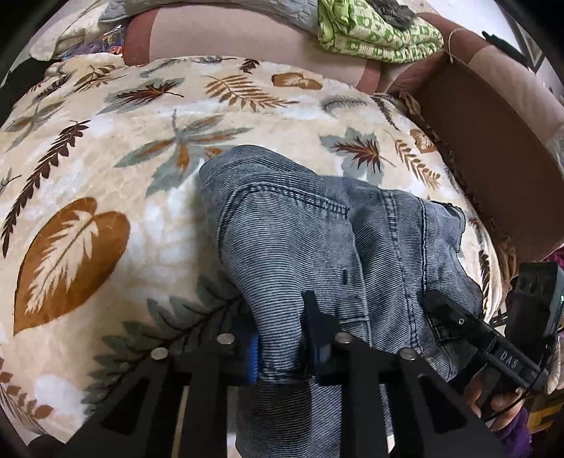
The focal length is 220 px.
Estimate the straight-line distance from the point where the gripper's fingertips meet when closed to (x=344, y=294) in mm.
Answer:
41

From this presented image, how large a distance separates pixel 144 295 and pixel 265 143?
22.2 cm

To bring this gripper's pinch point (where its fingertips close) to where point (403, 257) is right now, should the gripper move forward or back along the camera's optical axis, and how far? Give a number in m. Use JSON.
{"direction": "forward", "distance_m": 0.024}

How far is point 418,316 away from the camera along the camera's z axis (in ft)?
0.459

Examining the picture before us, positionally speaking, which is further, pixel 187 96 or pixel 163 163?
pixel 187 96

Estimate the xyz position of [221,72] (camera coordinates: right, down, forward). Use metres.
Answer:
(-0.125, -0.356, 0.335)

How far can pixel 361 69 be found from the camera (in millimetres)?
481

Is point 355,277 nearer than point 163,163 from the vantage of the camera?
Yes

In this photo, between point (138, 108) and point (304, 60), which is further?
point (304, 60)

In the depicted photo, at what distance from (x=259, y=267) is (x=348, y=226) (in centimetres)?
8.3

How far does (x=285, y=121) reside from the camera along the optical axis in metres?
0.292

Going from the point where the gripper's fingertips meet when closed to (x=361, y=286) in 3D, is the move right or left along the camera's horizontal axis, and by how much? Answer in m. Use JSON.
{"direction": "right", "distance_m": 0.055}

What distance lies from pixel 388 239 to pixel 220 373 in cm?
14.9

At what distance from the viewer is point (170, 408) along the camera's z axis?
0.047 meters

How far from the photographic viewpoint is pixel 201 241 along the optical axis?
0.557ft

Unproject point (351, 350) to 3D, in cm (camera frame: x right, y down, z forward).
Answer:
(2.6, 4.1, 7.1)

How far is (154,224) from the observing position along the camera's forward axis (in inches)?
6.41

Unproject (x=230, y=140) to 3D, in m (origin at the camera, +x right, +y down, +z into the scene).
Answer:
(-0.063, -0.126, 0.241)

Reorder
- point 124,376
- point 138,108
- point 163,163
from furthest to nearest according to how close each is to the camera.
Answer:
point 138,108 > point 163,163 > point 124,376

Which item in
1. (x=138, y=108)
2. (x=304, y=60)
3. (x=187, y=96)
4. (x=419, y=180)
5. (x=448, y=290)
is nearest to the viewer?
(x=448, y=290)

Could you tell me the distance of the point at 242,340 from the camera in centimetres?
8.0

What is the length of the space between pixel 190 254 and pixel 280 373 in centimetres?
11.6

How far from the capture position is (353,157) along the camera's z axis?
30.3cm

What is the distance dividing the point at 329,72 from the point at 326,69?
14mm

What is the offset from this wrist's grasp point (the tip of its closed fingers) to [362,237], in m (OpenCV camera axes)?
(0.062, -0.038, 0.026)

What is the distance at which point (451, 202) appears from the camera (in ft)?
1.212

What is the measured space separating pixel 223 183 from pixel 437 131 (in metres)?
0.763
